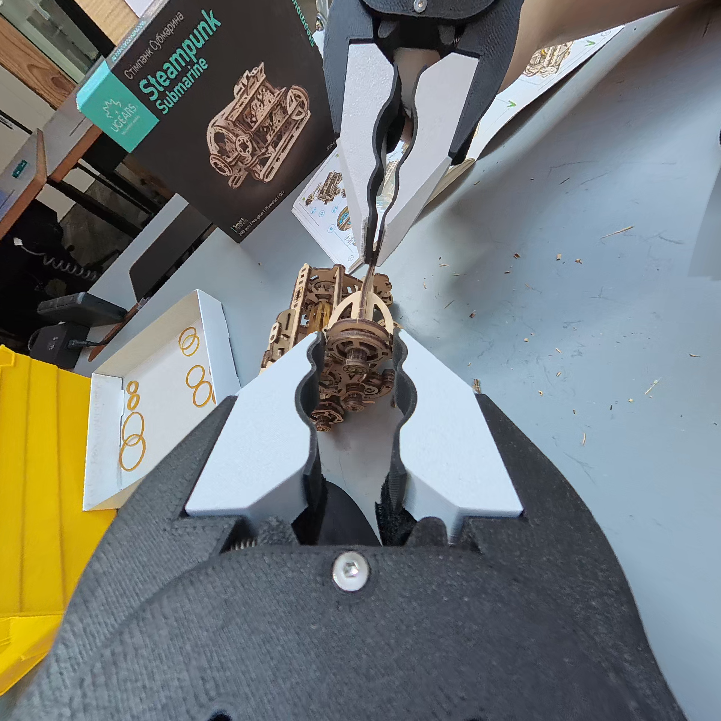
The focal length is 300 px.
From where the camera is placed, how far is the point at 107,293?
510 millimetres

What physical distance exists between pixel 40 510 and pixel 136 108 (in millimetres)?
359

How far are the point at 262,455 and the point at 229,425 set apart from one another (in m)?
0.02

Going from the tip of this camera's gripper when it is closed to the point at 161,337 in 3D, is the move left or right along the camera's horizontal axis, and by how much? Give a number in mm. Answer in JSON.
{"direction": "left", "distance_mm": 245}

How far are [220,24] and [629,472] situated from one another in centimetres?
43.2

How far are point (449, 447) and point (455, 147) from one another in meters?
0.15

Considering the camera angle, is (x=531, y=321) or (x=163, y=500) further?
(x=531, y=321)

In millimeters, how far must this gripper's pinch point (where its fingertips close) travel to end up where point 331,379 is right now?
43

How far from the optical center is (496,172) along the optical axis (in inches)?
10.16

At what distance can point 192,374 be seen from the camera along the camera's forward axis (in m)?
0.34

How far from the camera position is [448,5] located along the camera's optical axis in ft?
0.44

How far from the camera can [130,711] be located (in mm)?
38

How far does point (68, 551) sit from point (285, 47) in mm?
491

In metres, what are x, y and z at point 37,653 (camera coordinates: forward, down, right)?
(0.253, 0.246, -0.271)

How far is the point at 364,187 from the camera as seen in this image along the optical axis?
0.534 feet

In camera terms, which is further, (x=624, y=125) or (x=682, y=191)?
(x=624, y=125)

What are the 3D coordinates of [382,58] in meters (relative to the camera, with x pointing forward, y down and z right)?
(0.148, -0.148, 0.011)

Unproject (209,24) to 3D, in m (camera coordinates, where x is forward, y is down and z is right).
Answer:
(0.244, -0.272, -0.122)

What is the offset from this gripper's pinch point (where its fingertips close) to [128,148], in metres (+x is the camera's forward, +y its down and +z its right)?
(0.120, -0.177, -0.209)

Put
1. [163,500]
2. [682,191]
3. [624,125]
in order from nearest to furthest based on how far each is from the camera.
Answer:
[163,500]
[682,191]
[624,125]

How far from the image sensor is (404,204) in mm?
161

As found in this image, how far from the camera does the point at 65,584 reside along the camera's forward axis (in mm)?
247

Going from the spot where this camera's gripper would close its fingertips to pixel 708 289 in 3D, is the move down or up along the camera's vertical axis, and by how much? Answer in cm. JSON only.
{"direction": "up", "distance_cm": 2.6}

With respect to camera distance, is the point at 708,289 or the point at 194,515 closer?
the point at 194,515

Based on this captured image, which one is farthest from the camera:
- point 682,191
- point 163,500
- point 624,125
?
point 624,125

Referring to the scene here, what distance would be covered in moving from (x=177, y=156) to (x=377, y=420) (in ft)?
1.04

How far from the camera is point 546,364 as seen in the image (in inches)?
7.70
